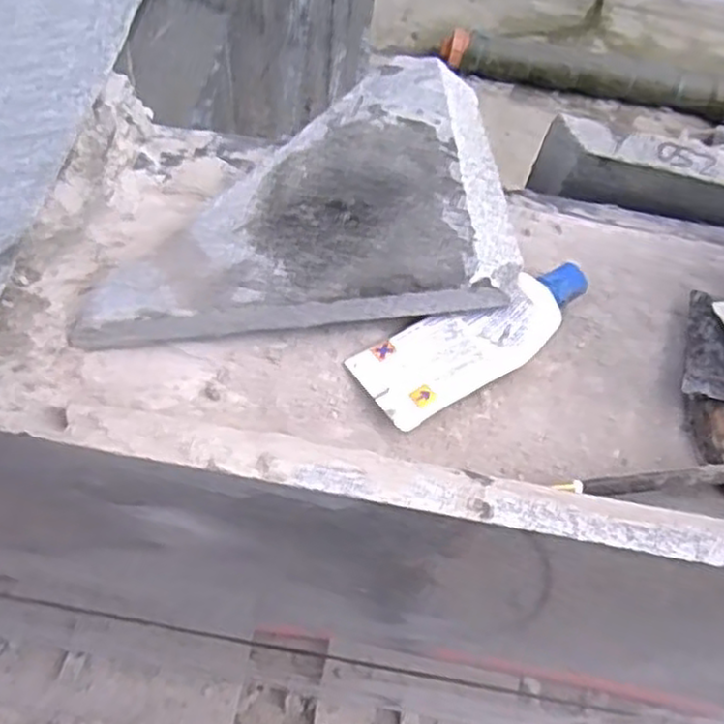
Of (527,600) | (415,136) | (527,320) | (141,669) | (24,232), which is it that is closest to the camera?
(24,232)

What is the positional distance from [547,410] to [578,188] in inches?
4.90

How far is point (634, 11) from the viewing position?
2.112m

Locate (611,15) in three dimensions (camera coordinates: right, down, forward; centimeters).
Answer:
(68.3, -95.1, 206.4)

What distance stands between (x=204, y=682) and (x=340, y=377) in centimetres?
108.2

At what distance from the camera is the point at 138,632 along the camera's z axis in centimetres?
124.7

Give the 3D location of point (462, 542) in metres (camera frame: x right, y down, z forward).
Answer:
(0.179, 0.323, 1.350)

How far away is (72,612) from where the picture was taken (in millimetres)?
1230

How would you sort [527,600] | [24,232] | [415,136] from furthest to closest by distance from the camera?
[527,600], [415,136], [24,232]

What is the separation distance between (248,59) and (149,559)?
34.15 inches

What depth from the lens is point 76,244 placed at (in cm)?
33.0

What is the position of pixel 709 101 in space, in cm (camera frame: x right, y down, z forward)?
(84.6, -63.4, 183.0)

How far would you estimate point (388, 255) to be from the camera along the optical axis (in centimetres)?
32.1

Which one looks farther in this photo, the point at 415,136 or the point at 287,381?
the point at 415,136

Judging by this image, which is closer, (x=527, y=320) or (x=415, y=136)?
(x=527, y=320)

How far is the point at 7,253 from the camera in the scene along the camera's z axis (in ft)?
0.949

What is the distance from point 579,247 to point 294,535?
1.041 meters

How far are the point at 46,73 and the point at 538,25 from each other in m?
1.924

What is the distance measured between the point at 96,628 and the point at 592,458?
1123mm

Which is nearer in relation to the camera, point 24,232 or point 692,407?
point 24,232

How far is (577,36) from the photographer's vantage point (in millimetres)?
1990

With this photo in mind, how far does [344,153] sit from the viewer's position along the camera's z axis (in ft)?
1.166

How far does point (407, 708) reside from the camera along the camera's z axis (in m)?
1.232
